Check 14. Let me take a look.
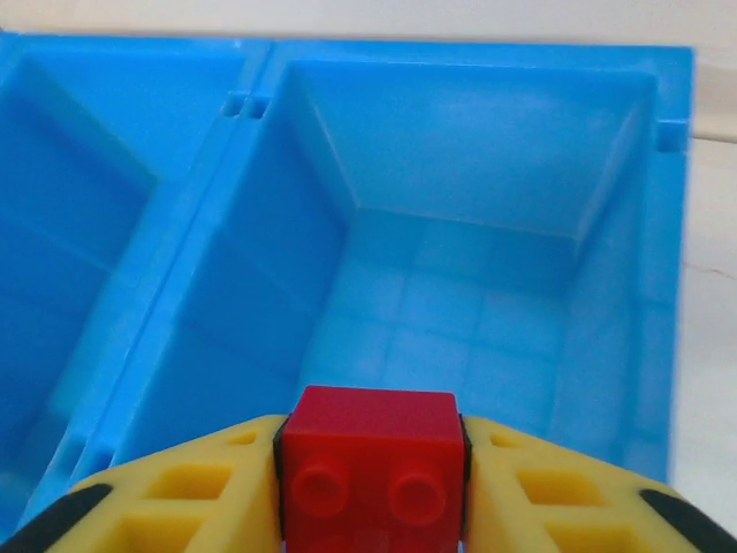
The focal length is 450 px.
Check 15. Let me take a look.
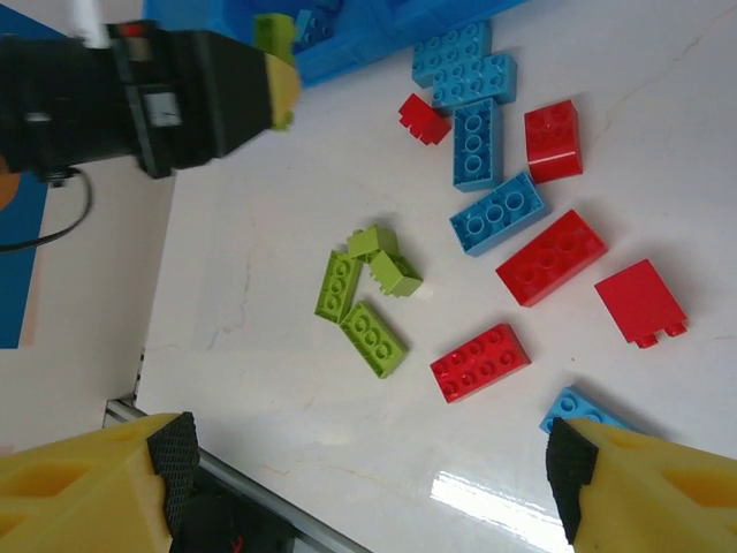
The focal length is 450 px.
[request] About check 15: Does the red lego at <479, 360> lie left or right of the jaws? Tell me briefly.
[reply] I'm going with right.
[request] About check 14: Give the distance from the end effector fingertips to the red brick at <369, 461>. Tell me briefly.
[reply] 1.8 cm.
